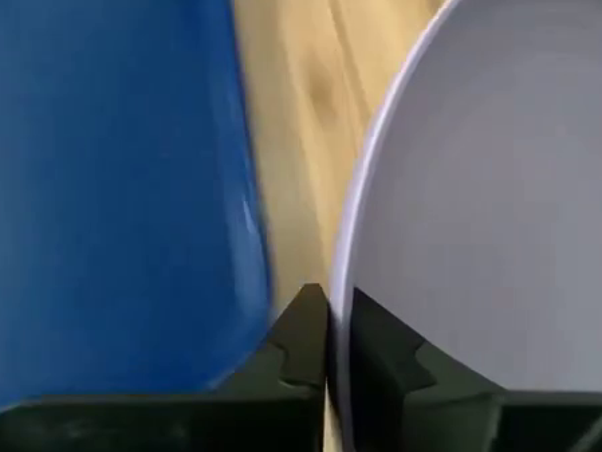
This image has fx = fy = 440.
Prompt: Tell me the distance between the camera and the point at column 318, row 232. Give it in centimetres.
Response: I'd say 29.1 centimeters.

Prompt: What's the 3D distance the point at column 252, row 43 to the point at column 23, row 66, in centimetres?
Response: About 16.7 centimeters, straight-line.

Prompt: Quick sanity check: the point at column 385, row 321 more than 15 centimeters out from the camera? Yes or no?
Response: no

Prompt: The point at column 315, row 117 vs the point at column 490, row 130, which is nearer the lens?
Response: The point at column 490, row 130, it seems.

Prompt: How far would I have to move to get from the point at column 385, row 321 to the point at column 490, row 130 in a straight line, in centimetres?
Response: I get 8.0 centimeters.

Prompt: how far away is the point at column 23, row 66 from the camera in this shot
Give it in centimetres.
Response: About 31.4 centimeters from the camera.

Prompt: Tell me the distance between the point at column 185, row 44 and the point at column 318, row 232. Give it in centimetres.
Response: roughly 17.6 centimeters

